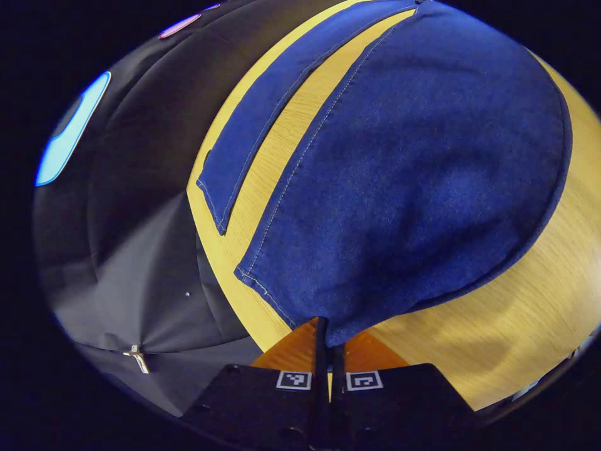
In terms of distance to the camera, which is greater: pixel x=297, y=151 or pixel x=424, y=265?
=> Pixel x=297, y=151
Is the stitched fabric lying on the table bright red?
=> No, the stitched fabric on the table is dark blue.
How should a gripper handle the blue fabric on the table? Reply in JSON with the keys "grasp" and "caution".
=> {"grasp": "pinch a edge of the fabric and lift slowly", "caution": "avoid snagging the stitching or scraping the table"}
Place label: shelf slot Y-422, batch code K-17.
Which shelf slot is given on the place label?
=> The shelf slot on the label is Y-422.
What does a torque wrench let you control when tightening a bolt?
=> How much torque is applied
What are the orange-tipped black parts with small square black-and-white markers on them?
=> The gripper's fingers
